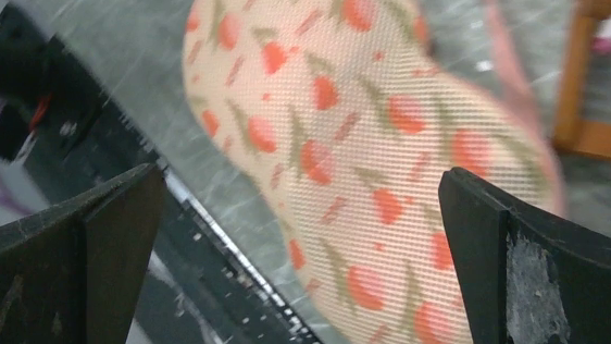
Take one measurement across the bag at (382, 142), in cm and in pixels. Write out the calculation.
True size ~ 19.0 cm
Edges: (273, 212), (517, 57)
Apparent size = sqrt((517 - 273)**2 + (212 - 57)**2) = 289 px
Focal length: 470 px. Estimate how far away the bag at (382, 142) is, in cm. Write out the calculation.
Depth = focal length * true size / apparent size = 470 * 19.0 / 289 = 30.9 cm
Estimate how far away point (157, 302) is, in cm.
39.7
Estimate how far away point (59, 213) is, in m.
0.097
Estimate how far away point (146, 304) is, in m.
0.400
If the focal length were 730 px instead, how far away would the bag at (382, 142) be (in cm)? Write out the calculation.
Depth = focal length * true size / apparent size = 730 * 19.0 / 289 = 48.0 cm
